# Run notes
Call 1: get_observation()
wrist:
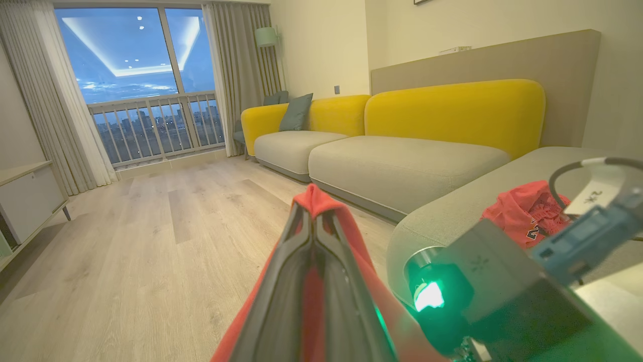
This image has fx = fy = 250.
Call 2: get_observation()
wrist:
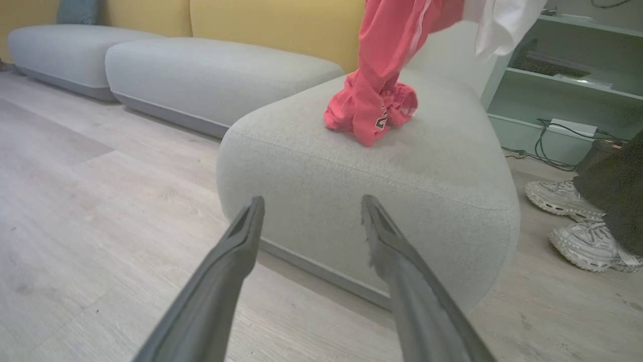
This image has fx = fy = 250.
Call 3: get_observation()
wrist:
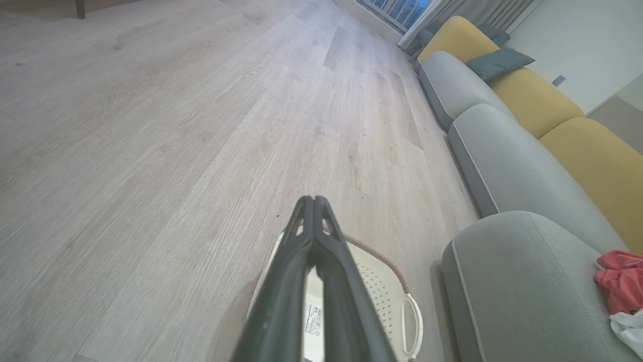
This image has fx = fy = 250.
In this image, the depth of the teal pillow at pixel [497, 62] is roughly 7.9 feet.
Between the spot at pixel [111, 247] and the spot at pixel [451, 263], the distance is 2.8 feet.
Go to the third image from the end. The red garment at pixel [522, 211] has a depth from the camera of 1.6 feet.
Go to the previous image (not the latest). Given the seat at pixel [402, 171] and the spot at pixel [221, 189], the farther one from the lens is the spot at pixel [221, 189].
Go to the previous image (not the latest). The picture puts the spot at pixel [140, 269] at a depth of 1.9 feet.
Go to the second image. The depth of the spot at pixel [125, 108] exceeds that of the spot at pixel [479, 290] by 3.4 feet.
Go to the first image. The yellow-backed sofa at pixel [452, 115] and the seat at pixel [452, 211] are 3.7 feet apart.
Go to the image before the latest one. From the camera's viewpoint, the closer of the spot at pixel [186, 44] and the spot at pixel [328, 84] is the spot at pixel [328, 84].
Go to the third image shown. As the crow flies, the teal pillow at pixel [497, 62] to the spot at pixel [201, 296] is 10.2 feet.
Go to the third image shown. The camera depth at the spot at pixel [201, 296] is 1.5 feet.
